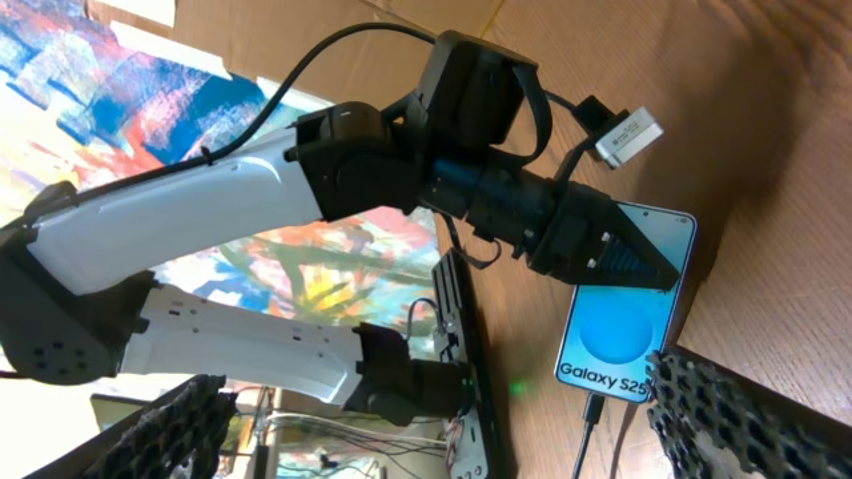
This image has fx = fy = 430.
Is the phone at x=619, y=317 less than 26 inches from the gripper's fingertips? (yes/no) Answer: Yes
